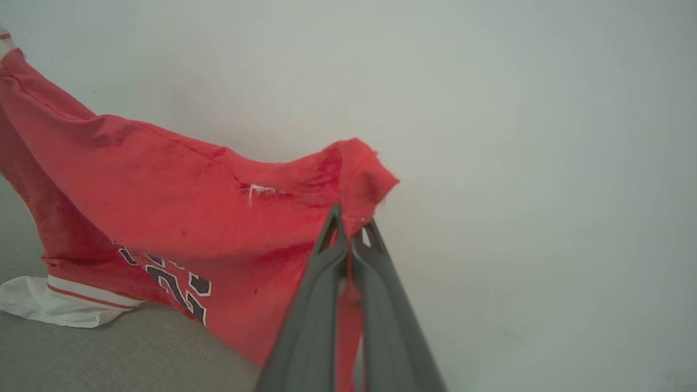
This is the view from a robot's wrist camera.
Could you tell me how far apart pixel <596, 104> and pixel <98, 83> really are in cm?
Answer: Roughly 58.4 centimetres.
How far does the camera sit from pixel <273, 43> in cm?
Answer: Roughly 26.7 centimetres.
How far away does pixel <576, 269> sit from the point where this was shot in cm?
Answer: Roughly 25.3 centimetres.
What's the distance from my viewpoint to pixel <295, 36> in cm?
Answer: Roughly 25.7 centimetres.
